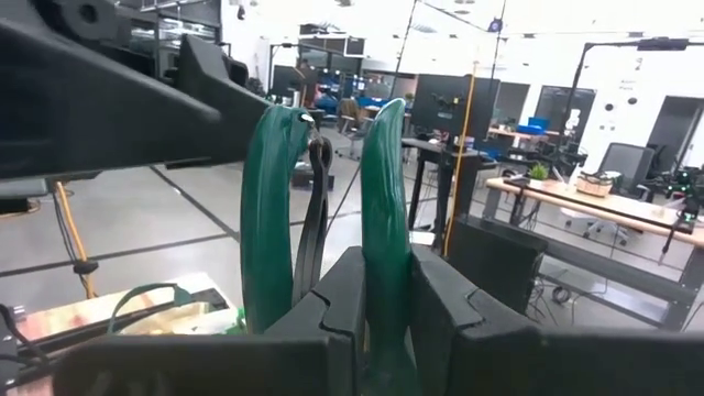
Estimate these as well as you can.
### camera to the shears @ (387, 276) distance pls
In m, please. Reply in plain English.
0.09 m.

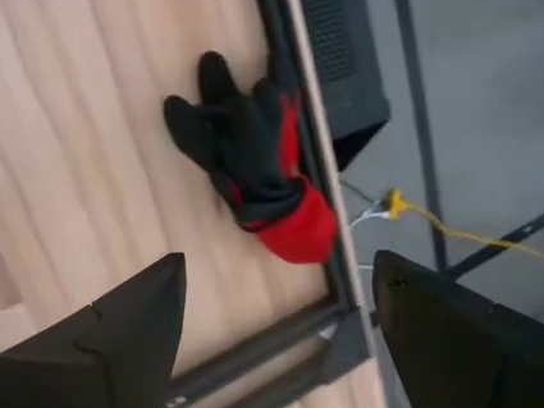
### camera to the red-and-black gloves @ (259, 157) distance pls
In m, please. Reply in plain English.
0.30 m.

